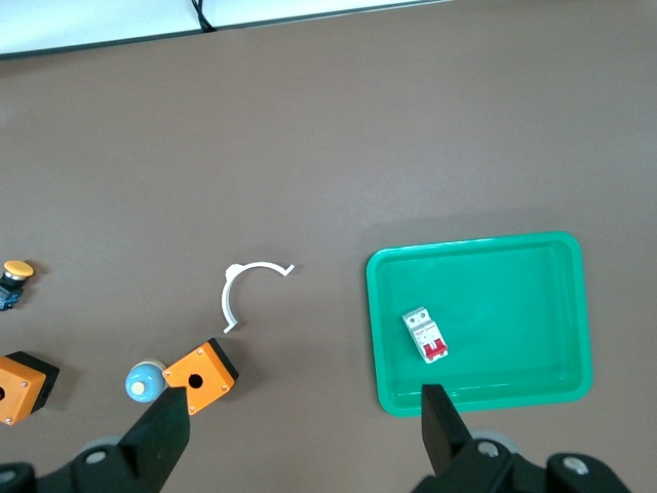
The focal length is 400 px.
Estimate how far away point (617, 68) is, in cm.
62.3
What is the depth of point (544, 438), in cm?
63.8
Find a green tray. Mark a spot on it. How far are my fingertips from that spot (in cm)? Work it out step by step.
Where the fingertips would meet: pixel (304, 392), depth ≈ 16.4 cm
Green tray: pixel (505, 300), depth ≈ 63.3 cm
Ahead = object depth - fingertip depth = 63.3 - 16.4 = 46.9 cm
Right of the fingertips ≈ 29.0 cm
Down from the fingertips ≈ 2.4 cm
Total distance = √(ahead² + right² + down²) = √(46.9² + 29.0² + 2.4²) = 55.2 cm
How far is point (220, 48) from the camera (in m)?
0.635
